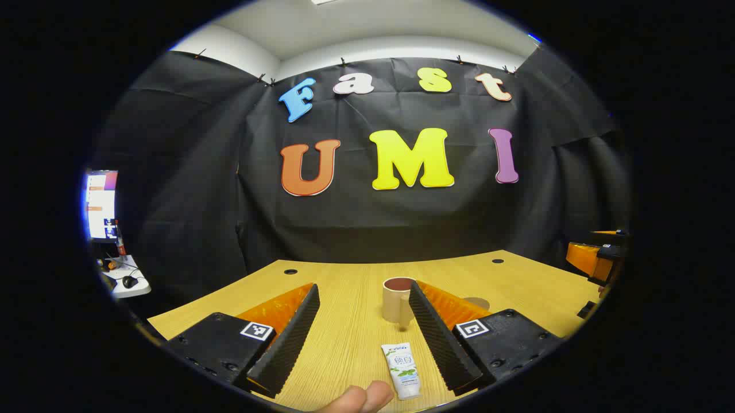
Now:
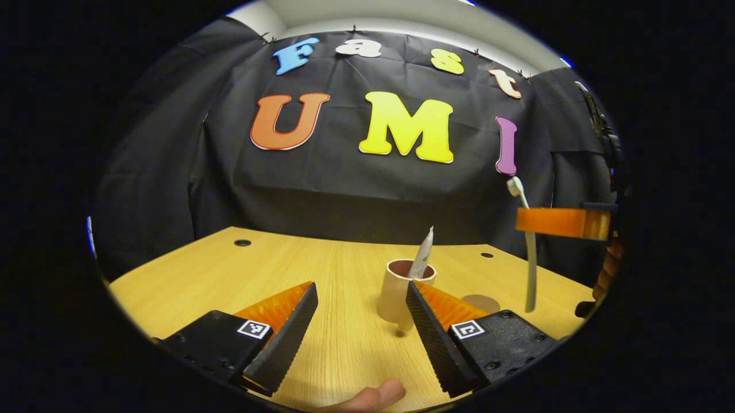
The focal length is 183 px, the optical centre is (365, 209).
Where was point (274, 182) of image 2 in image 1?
[309, 222]
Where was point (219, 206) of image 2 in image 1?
[266, 245]
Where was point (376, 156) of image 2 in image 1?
[388, 191]
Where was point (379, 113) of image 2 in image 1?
[383, 152]
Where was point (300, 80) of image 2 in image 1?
[311, 127]
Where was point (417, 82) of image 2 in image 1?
[411, 112]
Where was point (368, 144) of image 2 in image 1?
[380, 182]
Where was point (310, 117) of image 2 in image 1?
[328, 163]
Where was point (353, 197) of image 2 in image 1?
[374, 227]
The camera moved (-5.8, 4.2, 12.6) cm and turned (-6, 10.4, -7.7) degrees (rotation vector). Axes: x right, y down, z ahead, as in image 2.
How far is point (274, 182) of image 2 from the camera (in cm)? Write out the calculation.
Match in image 1: (309, 222)
Lens distortion: too large to triangulate
Estimated depth ≈ 50.1 cm
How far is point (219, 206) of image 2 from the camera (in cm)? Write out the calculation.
Match in image 1: (266, 245)
Lens distortion: too large to triangulate
Estimated depth ≈ 47.0 cm
